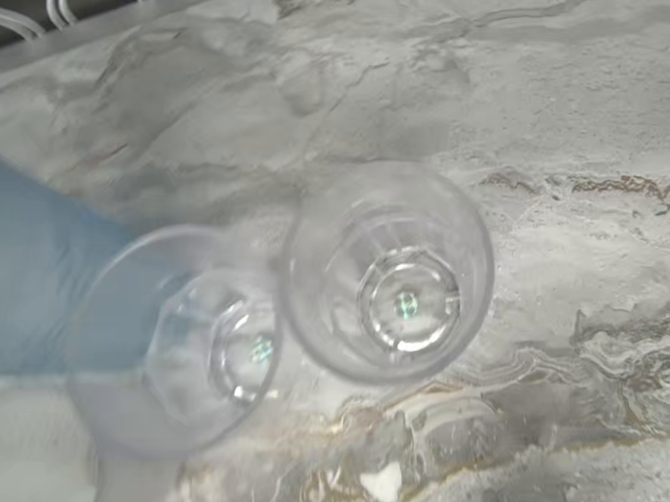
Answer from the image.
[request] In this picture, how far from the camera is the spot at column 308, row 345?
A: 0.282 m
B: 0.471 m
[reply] A
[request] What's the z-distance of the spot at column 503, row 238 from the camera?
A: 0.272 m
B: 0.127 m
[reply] A
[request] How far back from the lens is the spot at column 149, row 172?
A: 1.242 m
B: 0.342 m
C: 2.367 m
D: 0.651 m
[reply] B
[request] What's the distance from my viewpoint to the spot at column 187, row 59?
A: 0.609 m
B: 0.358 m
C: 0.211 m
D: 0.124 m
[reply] B
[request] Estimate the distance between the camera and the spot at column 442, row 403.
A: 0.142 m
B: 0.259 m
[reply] B
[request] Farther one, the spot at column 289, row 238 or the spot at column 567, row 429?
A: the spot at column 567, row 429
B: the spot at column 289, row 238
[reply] B
